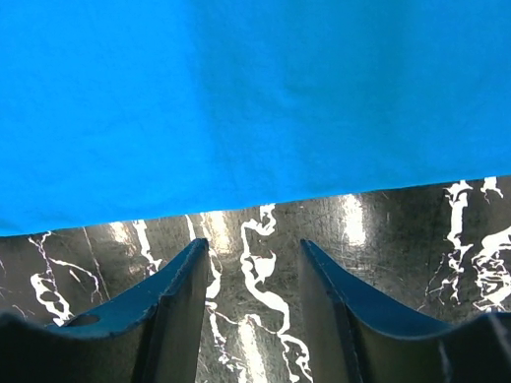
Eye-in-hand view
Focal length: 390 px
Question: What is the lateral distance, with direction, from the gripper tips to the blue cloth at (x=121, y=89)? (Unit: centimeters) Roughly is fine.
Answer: Left by 7cm.

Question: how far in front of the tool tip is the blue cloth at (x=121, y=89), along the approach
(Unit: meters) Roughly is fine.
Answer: 0.10m.

